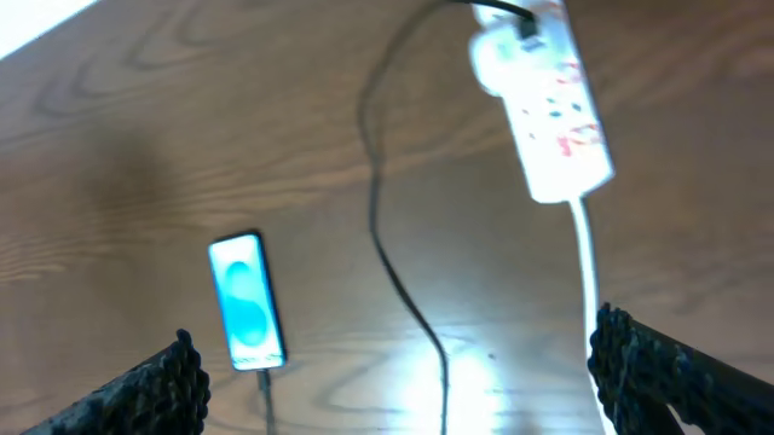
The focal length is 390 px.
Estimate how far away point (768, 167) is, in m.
0.302
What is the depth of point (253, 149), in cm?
46.2
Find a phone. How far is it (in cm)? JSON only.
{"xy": [237, 254], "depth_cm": 46.4}
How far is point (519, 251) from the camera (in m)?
0.365
